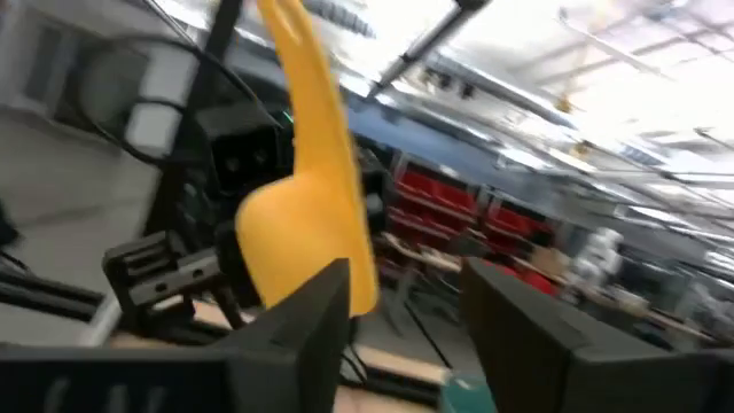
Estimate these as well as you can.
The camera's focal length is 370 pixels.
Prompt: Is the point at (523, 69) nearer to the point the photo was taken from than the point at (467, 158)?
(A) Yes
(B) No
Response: A

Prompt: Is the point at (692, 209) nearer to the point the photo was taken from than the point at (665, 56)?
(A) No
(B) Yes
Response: A

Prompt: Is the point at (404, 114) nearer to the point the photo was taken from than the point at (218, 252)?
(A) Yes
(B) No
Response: B

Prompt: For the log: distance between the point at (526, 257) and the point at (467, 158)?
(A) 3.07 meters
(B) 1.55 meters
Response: B

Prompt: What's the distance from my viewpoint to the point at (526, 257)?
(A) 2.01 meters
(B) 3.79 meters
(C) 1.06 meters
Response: B

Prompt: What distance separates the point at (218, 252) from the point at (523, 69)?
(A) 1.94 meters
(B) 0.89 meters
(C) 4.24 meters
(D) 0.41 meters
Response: C

